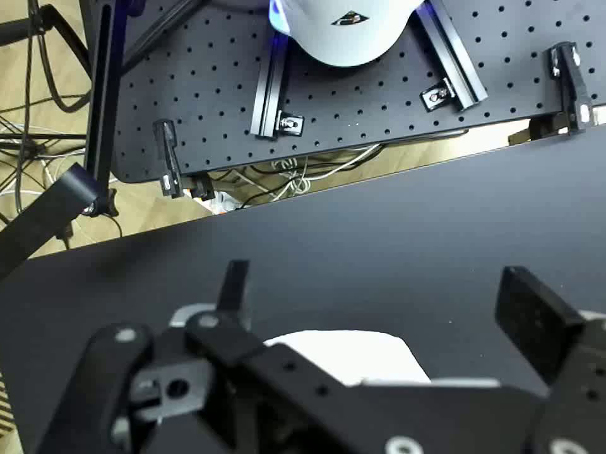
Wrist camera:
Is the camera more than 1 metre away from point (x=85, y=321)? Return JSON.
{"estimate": false}
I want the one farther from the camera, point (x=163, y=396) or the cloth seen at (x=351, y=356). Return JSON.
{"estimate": "cloth seen at (x=351, y=356)"}
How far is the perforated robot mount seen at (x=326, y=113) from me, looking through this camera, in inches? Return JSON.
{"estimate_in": 23.5}
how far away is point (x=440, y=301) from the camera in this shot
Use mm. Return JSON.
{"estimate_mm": 621}
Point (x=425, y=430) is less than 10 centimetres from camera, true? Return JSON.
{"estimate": true}
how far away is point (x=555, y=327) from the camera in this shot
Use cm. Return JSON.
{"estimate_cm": 12.9}
